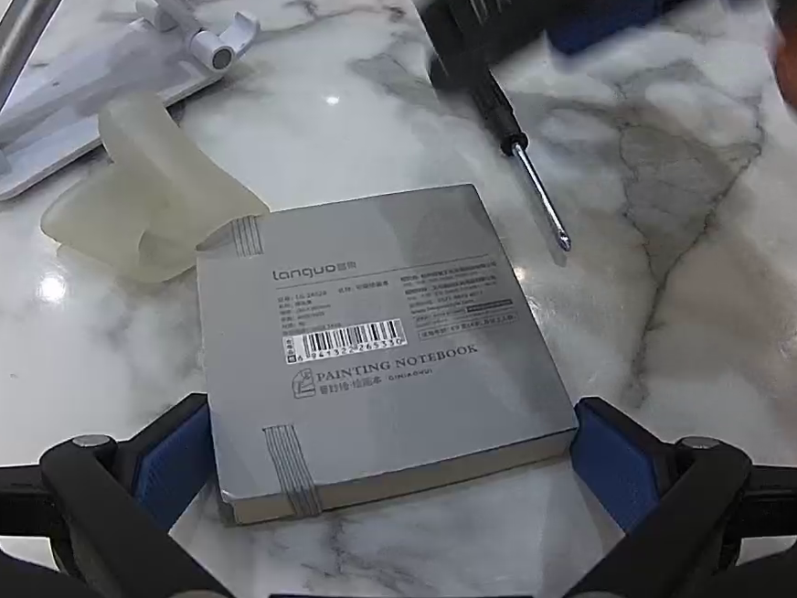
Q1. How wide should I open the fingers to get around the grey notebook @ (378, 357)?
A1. Around 3.0 in

